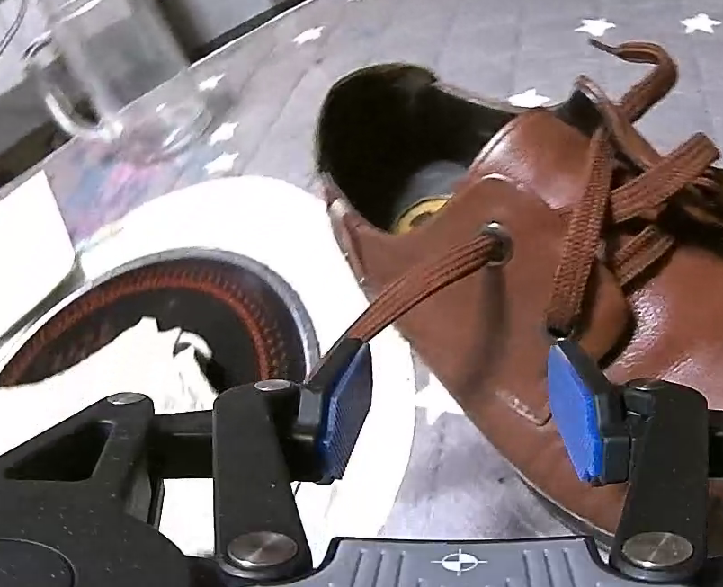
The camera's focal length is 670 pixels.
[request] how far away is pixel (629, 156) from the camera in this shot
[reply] about 17.0 cm
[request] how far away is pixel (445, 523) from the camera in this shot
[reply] about 22.3 cm
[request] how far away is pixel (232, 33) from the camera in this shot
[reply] about 225.6 cm
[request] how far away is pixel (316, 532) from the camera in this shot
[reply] about 24.0 cm
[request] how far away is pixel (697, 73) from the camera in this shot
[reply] about 33.0 cm
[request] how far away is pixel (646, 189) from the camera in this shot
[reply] about 16.3 cm
